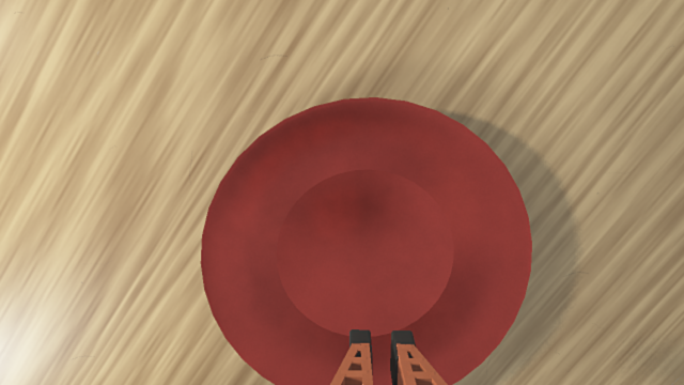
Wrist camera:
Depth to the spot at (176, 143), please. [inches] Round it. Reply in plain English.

About 10 inches.

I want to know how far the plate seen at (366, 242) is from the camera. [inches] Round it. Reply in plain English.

Close to 10 inches.

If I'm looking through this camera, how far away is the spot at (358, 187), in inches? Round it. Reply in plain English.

Roughly 10 inches.

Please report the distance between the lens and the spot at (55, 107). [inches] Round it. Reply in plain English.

Roughly 10 inches from the viewpoint.

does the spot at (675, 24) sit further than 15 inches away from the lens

Nope

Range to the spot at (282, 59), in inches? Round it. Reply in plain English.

Its depth is about 10 inches.

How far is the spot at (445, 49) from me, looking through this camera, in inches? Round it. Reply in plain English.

Roughly 10 inches from the viewpoint.

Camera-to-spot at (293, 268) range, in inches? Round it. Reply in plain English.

Its depth is about 11 inches.

